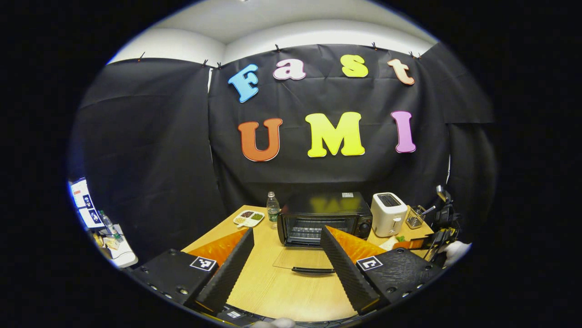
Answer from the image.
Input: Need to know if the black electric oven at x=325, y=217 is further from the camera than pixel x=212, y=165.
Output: No
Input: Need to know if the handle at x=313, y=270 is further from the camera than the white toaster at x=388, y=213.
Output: No
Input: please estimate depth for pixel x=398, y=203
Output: It's about 45.9 centimeters away.
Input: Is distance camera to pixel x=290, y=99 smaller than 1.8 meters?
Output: Yes
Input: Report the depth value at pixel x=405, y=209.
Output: 40.2 centimeters.
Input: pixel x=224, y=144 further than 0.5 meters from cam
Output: Yes
